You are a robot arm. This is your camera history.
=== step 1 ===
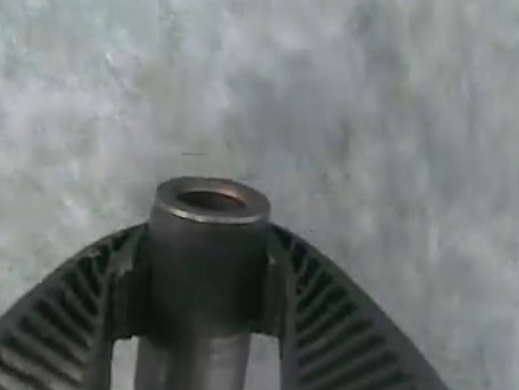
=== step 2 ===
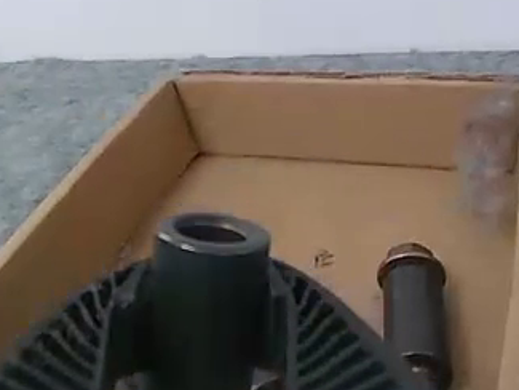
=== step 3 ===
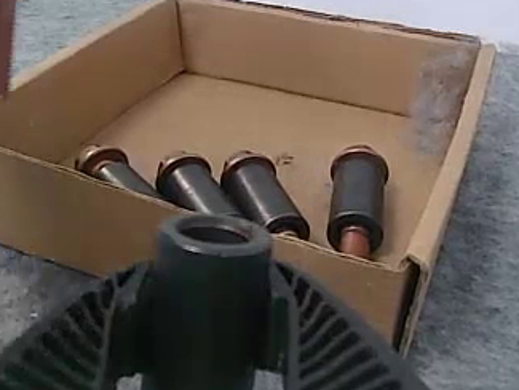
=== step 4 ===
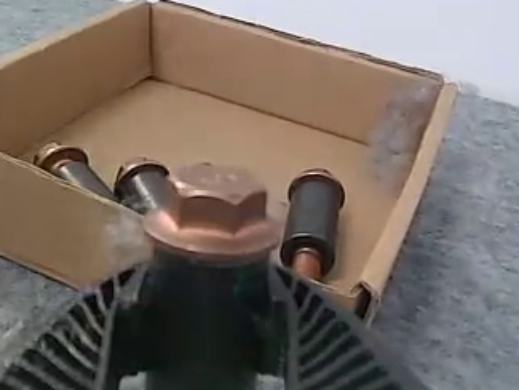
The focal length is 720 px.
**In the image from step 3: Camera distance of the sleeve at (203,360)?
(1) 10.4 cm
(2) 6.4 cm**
1

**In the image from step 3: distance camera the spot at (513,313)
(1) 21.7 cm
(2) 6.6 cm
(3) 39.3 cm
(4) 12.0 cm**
1

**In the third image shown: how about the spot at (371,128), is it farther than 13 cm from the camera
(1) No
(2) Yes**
2

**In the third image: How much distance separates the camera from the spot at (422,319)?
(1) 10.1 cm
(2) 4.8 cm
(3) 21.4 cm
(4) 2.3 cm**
3

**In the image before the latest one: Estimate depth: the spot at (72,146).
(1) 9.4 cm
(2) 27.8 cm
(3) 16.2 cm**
2

